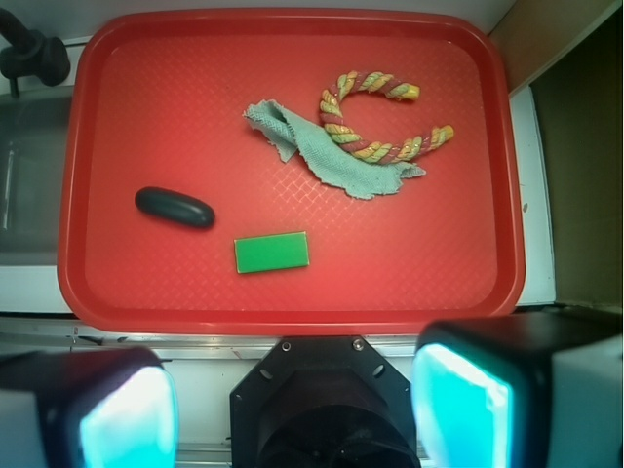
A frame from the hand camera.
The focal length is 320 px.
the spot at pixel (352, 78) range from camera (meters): 0.279
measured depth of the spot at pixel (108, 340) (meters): 0.271
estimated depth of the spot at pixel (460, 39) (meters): 0.286
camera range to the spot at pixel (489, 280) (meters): 0.273
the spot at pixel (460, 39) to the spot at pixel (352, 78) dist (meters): 0.115
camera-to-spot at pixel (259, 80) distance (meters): 0.290
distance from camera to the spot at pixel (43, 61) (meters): 0.276
